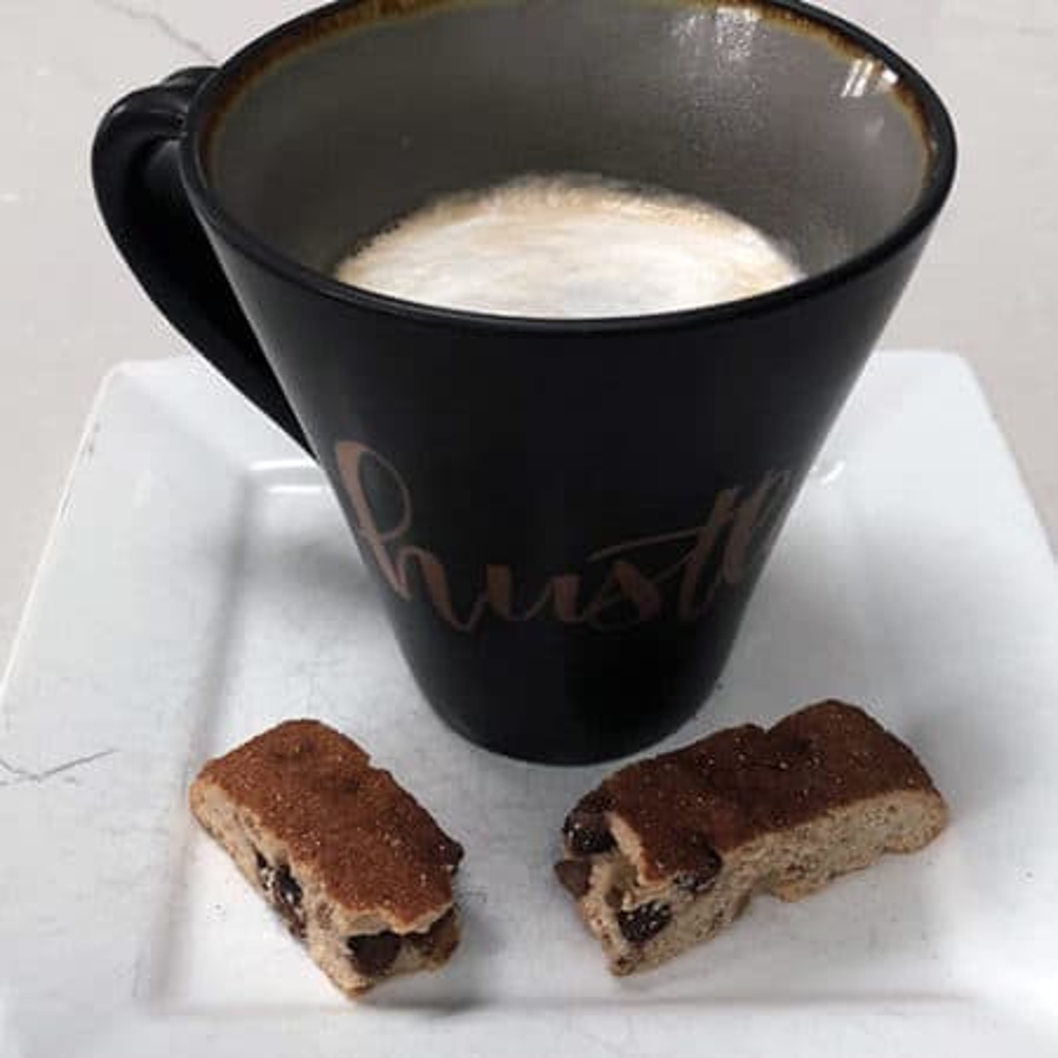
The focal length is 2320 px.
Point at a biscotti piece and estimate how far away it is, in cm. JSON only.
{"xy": [739, 828], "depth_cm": 32.3}
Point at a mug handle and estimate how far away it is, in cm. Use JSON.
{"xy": [177, 236], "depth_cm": 34.1}
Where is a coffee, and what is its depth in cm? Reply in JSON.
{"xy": [567, 250], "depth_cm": 35.1}
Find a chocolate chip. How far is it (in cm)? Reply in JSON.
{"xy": [290, 899], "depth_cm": 32.1}
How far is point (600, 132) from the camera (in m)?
0.358
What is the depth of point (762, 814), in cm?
32.5
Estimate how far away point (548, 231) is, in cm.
35.6
